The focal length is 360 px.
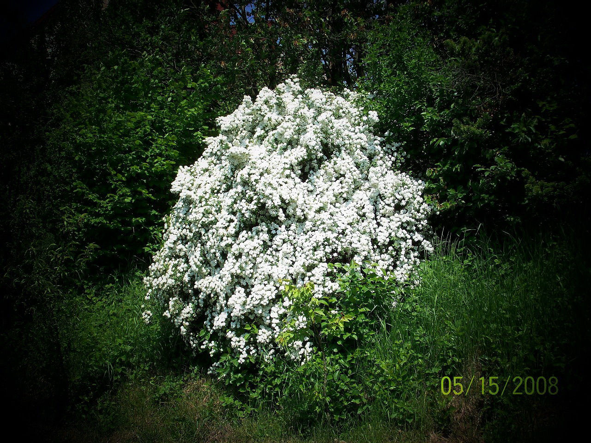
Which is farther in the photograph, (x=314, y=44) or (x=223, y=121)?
(x=314, y=44)

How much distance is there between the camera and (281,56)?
8.00 m

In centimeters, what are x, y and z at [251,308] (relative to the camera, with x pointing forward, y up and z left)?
(376, -91, 46)

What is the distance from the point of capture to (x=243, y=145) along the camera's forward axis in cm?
498

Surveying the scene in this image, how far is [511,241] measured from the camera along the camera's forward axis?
4070mm

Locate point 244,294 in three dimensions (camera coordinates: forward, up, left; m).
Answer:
(3.98, -0.81, 0.56)

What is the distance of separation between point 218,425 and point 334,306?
1692mm

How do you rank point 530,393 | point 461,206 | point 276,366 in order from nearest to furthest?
point 530,393 < point 276,366 < point 461,206

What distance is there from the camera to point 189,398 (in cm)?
404

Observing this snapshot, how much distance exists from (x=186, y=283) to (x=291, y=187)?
1.78 m

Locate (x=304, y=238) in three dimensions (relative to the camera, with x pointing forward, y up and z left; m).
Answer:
(4.06, -0.19, -0.10)

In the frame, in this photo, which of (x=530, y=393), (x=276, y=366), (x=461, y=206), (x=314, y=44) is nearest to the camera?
(x=530, y=393)

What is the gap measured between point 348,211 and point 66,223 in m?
4.15

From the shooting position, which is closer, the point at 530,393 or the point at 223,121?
the point at 530,393

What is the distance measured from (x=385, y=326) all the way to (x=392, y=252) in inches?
36.0

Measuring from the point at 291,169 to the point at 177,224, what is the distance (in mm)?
1673

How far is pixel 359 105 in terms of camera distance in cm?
558

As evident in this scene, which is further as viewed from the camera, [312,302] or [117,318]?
[117,318]

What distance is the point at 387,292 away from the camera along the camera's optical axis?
3793 millimetres

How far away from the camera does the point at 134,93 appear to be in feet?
21.6

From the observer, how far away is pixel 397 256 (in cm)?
444

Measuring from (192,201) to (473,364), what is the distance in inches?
146

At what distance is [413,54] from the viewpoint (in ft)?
15.2
